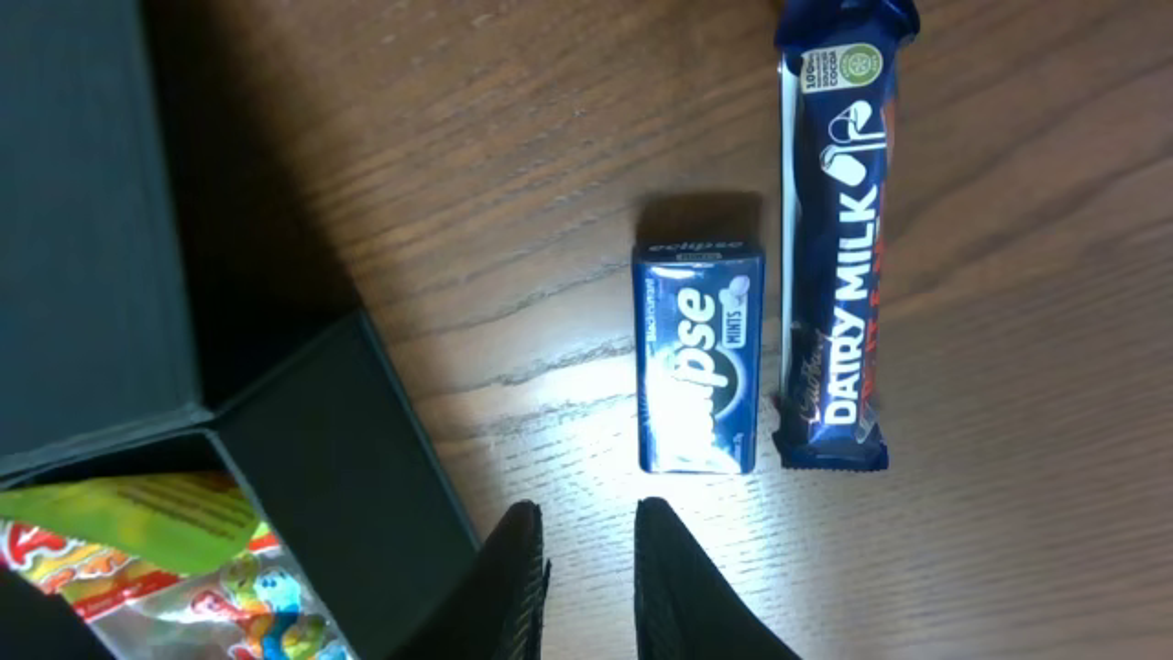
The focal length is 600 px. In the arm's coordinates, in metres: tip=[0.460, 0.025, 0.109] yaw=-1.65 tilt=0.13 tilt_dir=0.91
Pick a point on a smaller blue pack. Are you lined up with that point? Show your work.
Smaller blue pack: pixel (699, 277)
Where the gripper would land: (620, 309)
Offset right in the picture ≈ 0.025 m
Offset up in the picture ≈ 0.019 m
Picture right, in the arm's axes = (cos(yaw), sin(yaw)) = (cos(-1.65), sin(-1.65)) = (-0.079, -0.997)
Picture up, in the arm's axes = (-sin(yaw), cos(yaw)) = (0.997, -0.079)
Move = offset right * picture right + offset up * picture up = 0.025 * (-0.079, -0.997) + 0.019 * (0.997, -0.079) = (0.017, -0.026) m
Goal = tip + move = (0.460, 0.025) + (0.017, -0.026) = (0.477, -0.001) m
Length of the move = sqrt(0.017^2 + (-0.026)^2) = 0.031 m
Lined up (within 0.02 m)? 0.031 >= 0.02, so no
